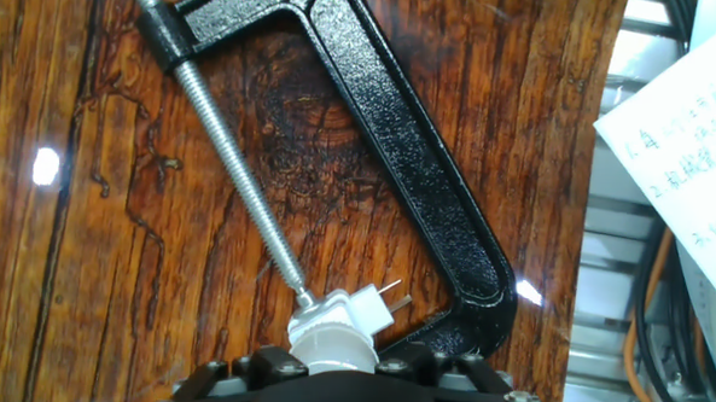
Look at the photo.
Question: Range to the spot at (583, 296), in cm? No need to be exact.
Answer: 37

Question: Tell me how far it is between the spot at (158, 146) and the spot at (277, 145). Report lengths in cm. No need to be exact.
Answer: 8

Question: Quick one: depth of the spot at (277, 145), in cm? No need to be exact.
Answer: 36

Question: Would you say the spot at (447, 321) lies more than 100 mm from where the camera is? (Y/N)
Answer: Y

